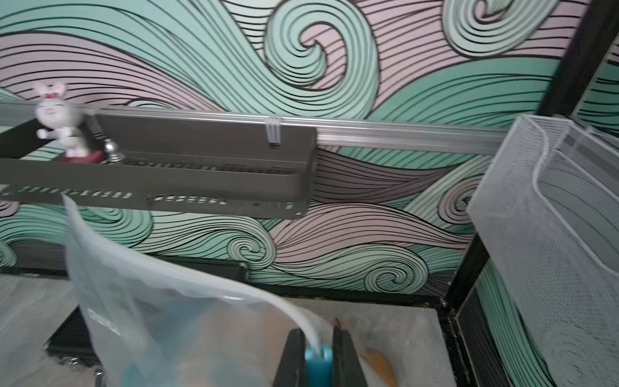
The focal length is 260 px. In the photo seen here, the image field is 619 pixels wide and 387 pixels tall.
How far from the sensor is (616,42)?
0.30 meters

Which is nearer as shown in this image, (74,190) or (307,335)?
(307,335)

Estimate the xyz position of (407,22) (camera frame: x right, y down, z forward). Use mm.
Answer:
(130, -210, 336)

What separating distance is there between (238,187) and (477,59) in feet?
1.18

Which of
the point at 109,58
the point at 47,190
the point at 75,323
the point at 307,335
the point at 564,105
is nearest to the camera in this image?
the point at 307,335

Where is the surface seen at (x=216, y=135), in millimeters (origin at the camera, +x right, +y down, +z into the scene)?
(-141, -83, 407)

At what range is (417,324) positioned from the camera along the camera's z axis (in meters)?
0.56

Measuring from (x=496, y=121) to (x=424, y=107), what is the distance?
0.12 metres

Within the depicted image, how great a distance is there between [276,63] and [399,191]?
0.949 ft

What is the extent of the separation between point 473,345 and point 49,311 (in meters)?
0.87

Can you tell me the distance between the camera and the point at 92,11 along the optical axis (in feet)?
1.22

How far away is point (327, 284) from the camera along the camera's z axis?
62.6cm

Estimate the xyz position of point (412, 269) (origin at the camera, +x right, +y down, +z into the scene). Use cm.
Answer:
(23.4, 15.9, 56.9)

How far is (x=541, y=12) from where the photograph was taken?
1.029ft

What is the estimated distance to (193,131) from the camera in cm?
40.9

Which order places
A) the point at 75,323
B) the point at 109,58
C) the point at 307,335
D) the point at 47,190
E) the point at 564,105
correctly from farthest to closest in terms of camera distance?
the point at 75,323, the point at 109,58, the point at 564,105, the point at 47,190, the point at 307,335

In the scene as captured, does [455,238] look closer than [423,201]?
No

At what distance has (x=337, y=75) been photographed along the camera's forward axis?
0.38m

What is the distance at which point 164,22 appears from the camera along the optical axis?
0.37 m

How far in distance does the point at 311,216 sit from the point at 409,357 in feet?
1.08

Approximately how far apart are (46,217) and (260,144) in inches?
22.11

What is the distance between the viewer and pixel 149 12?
36.5 centimetres

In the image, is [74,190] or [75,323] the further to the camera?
[75,323]
